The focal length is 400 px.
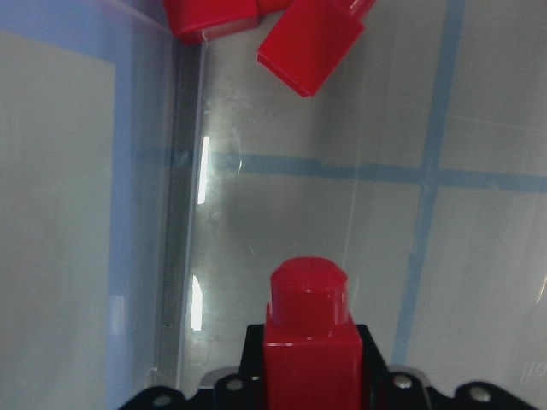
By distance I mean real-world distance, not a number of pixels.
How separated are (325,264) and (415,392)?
51 millimetres

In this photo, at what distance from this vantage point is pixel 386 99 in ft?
0.696

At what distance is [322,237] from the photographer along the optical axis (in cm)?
22.9

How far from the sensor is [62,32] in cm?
10.8

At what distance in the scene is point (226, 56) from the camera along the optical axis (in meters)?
0.201

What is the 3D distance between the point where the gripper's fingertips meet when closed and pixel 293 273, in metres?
0.042

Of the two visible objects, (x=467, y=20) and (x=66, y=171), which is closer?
(x=66, y=171)

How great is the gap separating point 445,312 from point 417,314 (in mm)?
18

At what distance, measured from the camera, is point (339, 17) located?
0.553 ft

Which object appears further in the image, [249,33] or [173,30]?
[249,33]

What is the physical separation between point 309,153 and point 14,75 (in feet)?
0.487

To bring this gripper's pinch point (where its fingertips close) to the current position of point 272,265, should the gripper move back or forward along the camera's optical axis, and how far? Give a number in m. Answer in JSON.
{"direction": "forward", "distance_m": 0.070}

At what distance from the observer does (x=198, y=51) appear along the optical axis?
0.653 feet

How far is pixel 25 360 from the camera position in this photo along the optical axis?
0.356 feet

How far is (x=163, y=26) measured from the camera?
0.598 ft

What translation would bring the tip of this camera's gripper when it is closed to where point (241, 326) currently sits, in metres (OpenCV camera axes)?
(-0.033, 0.015, 0.078)

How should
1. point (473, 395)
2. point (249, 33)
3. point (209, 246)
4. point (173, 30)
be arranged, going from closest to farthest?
point (473, 395), point (173, 30), point (249, 33), point (209, 246)

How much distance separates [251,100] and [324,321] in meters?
0.124

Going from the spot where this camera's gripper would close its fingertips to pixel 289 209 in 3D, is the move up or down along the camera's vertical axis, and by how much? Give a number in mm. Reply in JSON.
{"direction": "up", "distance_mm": 56}

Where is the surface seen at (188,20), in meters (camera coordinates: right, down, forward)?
(-0.036, -0.078, 0.165)

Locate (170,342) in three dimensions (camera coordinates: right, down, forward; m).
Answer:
(-0.063, 0.081, 0.238)

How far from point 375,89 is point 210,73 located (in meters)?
0.087

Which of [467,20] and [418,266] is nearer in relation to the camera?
[467,20]

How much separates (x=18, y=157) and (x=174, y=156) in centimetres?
11.8

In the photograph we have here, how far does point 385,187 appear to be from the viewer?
0.735 ft

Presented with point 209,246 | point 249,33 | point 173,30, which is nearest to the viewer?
point 173,30

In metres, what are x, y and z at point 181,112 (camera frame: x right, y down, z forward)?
(-0.049, -0.049, 0.206)
